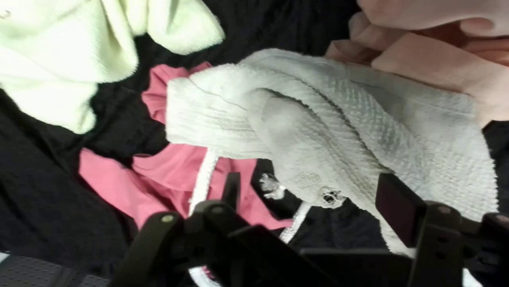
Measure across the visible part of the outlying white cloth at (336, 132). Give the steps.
Actual span ≈ 11.0 cm
Edge pixels: (316, 205), (355, 65)
Span in the image = √((355 - 316)² + (205 - 65)²) = 145 px
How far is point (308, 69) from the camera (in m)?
0.202
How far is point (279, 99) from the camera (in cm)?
20.1
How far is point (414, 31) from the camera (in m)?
0.198
